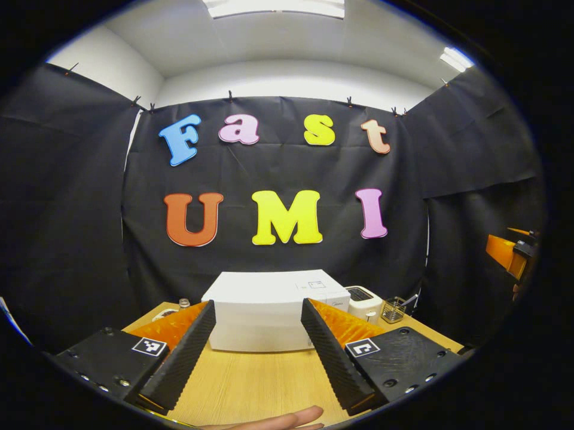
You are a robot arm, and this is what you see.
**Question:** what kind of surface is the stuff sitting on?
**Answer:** it's on a light wood-coloured tabletop.

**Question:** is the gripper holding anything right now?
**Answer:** no, its jaws look open with nothing gripped between them.

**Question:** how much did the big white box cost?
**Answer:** i can't tell what it cost from a photo.

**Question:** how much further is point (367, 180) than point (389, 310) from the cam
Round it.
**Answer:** 39 cm, approximately.

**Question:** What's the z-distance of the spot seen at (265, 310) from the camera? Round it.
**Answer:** I'd say 42 cm.

